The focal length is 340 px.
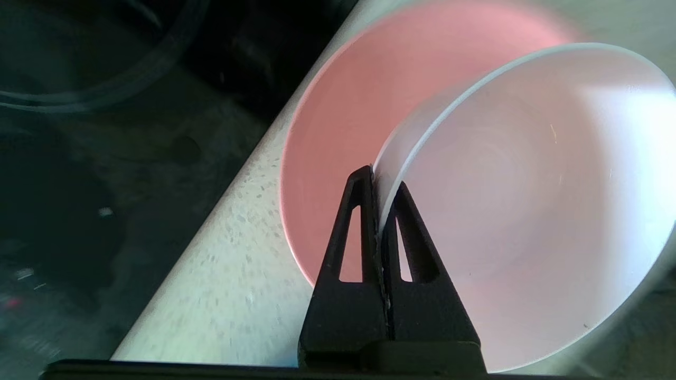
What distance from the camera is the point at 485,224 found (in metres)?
0.185

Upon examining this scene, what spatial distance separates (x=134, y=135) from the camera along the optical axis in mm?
188

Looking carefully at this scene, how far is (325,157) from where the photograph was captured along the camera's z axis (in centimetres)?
19.2

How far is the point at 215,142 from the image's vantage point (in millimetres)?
195

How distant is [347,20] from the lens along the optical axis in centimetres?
18.5

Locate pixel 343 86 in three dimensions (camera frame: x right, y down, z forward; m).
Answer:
(0.002, -0.058, 0.184)

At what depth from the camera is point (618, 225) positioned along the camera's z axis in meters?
0.163

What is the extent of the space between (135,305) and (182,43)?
15.9cm

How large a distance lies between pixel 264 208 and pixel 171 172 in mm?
56

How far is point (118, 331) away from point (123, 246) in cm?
5.9

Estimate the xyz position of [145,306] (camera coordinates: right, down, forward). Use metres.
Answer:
(-0.123, 0.071, 0.216)

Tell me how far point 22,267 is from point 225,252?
11.4cm

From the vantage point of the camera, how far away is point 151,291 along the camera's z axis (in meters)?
0.212

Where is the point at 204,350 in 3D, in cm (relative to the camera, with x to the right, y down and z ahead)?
(-9.2, 10.5, 23.1)

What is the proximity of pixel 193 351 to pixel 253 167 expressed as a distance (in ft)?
0.443

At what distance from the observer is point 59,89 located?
0.581 feet

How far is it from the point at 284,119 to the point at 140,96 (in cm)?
7.8

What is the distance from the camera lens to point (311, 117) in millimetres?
185
